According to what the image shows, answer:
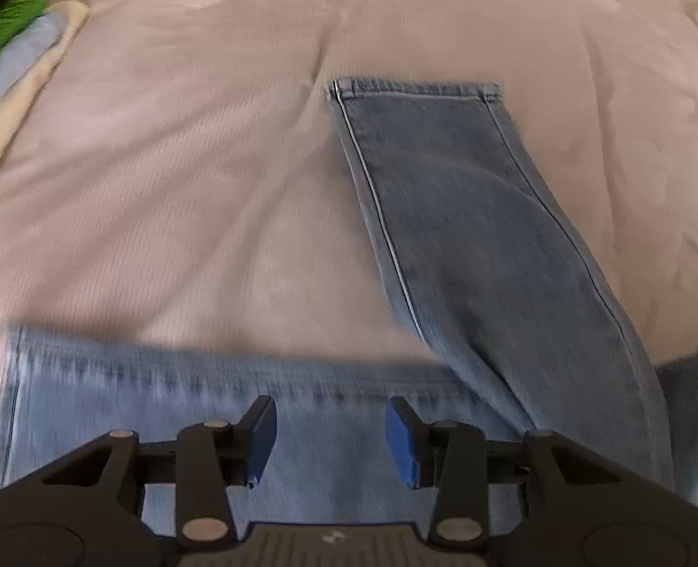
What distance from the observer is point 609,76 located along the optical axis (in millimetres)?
392

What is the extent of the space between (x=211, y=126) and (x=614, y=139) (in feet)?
1.239

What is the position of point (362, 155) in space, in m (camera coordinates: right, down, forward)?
(0.010, -0.091, 0.300)

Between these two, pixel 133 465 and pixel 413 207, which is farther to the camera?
pixel 413 207

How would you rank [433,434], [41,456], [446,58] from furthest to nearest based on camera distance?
[446,58] → [41,456] → [433,434]

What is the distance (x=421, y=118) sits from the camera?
0.323m

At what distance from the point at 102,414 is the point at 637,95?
1.949 ft

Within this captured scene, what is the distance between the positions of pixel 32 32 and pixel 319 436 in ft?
1.477

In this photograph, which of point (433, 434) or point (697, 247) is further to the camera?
point (697, 247)

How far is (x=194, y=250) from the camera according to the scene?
27.1 centimetres

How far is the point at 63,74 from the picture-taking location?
30.3 centimetres

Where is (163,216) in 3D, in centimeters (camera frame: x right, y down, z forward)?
(-12.7, -4.7, 27.6)

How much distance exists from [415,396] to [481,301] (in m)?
0.069

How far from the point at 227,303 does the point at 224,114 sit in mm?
148

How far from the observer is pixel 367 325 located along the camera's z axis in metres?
0.264

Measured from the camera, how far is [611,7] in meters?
0.434

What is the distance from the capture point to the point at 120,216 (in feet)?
0.895

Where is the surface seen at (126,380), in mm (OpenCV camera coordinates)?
(-134, 57, 233)

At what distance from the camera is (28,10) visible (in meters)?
0.264

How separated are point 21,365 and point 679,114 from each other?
2.301 feet

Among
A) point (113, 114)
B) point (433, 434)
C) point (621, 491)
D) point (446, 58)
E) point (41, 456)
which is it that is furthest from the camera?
point (446, 58)

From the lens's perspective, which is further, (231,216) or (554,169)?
(554,169)

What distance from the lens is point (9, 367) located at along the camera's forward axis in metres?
0.218
